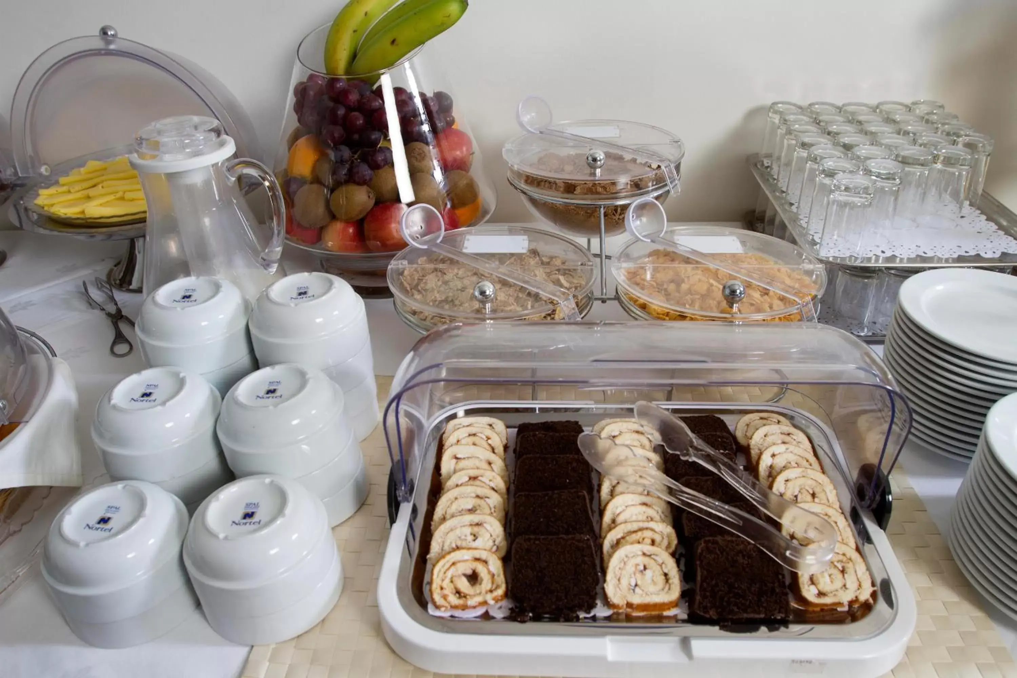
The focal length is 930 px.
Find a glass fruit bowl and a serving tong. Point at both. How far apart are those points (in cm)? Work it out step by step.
Glass fruit bowl: pixel (372, 161), depth: about 97.1 cm
Serving tong: pixel (711, 508), depth: about 74.2 cm
Gap across the image: about 44.3 cm
Depth gap = 97.1 - 74.2 = 22.9 cm
Distance = sqrt(gap across the image^2 + depth gap^2) = sqrt(44.3^2 + 22.9^2) = 49.9 cm
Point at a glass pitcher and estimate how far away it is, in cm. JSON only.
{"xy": [203, 207], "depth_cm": 87.8}
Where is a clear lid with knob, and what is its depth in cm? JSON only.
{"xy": [713, 274], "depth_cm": 92.4}
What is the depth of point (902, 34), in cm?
108.6
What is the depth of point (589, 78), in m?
1.142
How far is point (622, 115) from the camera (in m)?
1.167
